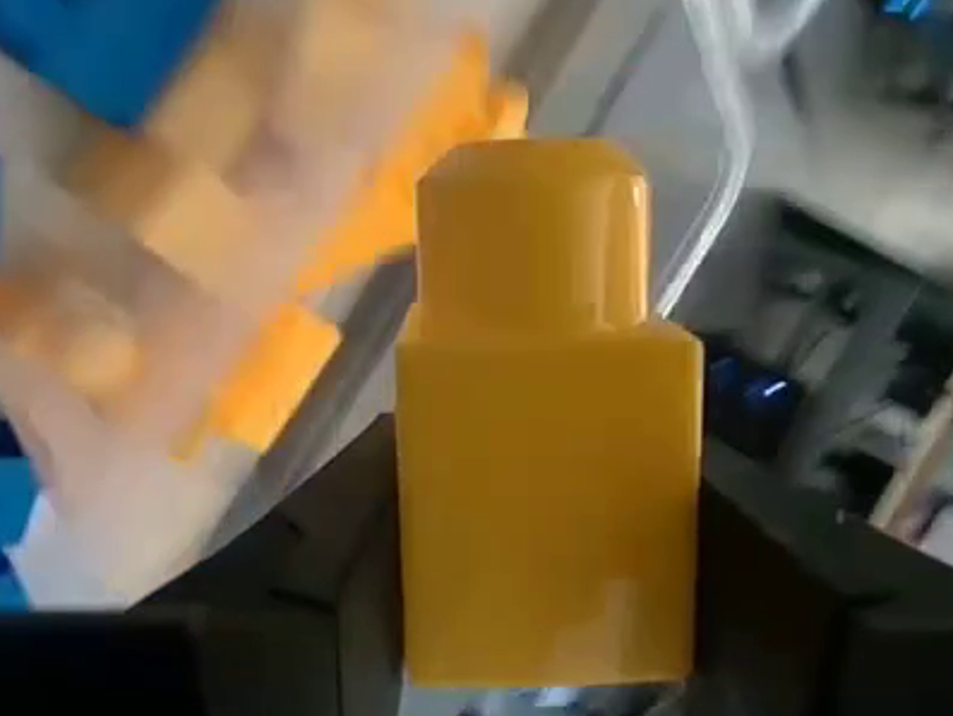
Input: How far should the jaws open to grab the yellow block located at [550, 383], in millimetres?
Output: 31
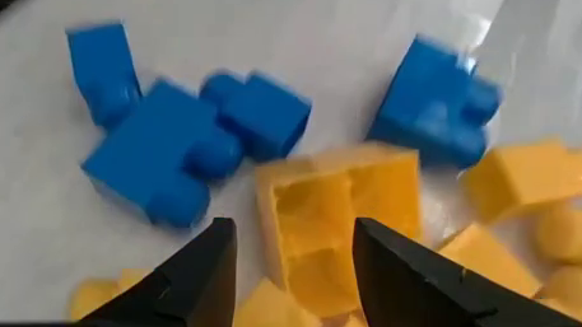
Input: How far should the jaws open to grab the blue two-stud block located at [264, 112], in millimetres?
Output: 35
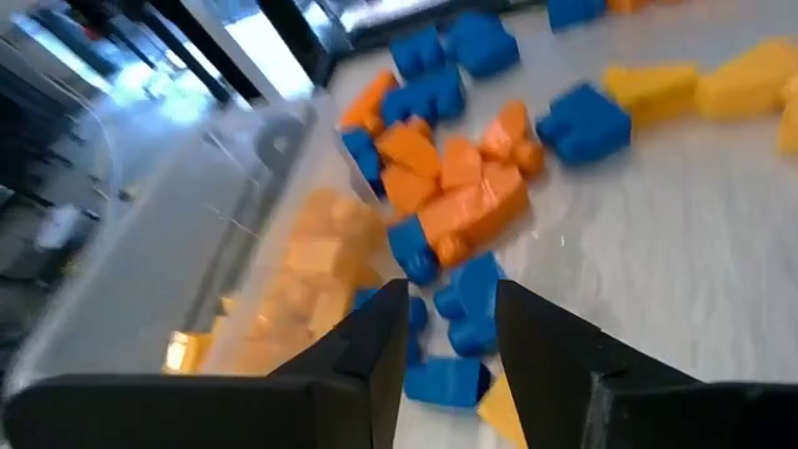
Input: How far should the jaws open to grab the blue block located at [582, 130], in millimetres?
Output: 62
